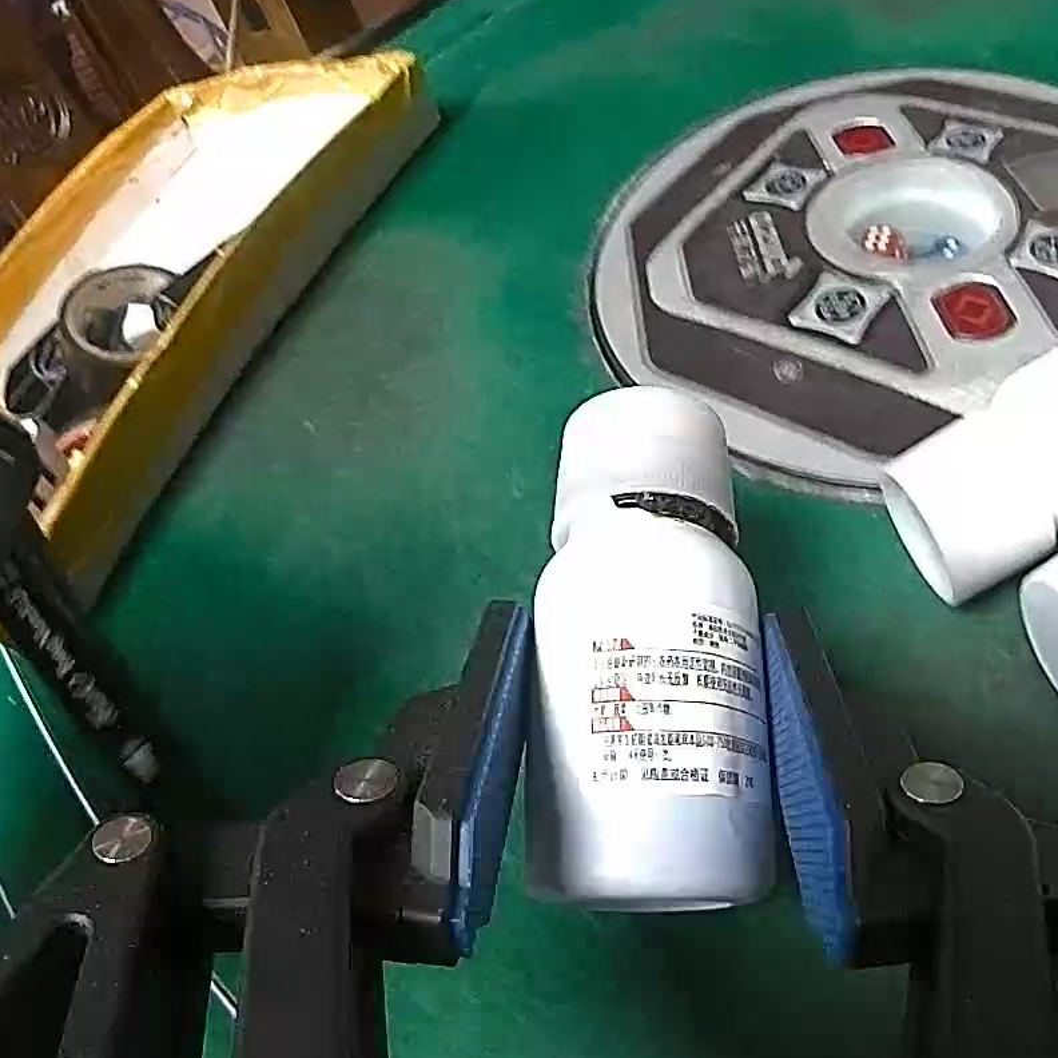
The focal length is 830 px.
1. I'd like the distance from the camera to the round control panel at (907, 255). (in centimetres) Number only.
22.0
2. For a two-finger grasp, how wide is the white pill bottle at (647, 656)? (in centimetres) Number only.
3.0
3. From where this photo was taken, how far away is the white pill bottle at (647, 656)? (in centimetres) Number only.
10.1
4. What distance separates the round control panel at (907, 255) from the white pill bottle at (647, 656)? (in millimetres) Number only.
160
